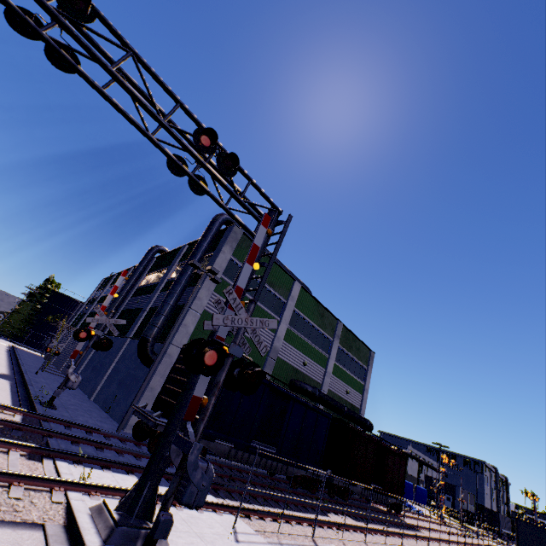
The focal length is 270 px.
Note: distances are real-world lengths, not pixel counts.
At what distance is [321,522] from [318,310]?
1771 centimetres

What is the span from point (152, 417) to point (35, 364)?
2619cm

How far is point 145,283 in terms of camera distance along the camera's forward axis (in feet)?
98.6

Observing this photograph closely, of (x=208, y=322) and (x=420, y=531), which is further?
(x=420, y=531)

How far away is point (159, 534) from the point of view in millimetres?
4594

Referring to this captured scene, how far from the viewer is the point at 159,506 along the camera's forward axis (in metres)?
7.28

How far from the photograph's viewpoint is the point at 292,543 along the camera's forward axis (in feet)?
29.6

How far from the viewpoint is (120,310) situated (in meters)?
29.5

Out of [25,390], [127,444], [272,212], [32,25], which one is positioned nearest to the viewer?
[32,25]

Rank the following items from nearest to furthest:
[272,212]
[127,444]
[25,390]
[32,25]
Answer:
[32,25] → [272,212] → [127,444] → [25,390]

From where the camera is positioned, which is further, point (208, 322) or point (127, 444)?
point (127, 444)

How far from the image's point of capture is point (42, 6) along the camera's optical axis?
5328mm

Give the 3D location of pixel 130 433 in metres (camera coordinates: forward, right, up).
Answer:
(14.48, -7.58, -8.53)

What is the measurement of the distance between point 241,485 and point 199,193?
13.8 meters

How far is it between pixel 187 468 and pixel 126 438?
9.95m

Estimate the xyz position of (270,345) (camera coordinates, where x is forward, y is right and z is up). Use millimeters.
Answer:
(22719, -248, -5999)

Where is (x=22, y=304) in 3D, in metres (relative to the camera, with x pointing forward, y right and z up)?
(55.72, -51.10, -6.36)

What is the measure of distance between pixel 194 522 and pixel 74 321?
48.8m

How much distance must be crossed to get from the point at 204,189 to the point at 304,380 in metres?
21.6

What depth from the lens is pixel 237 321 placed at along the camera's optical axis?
6324mm

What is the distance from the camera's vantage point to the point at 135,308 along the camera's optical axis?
87.7 feet

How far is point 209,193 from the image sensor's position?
839 cm

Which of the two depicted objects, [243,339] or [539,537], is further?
[539,537]
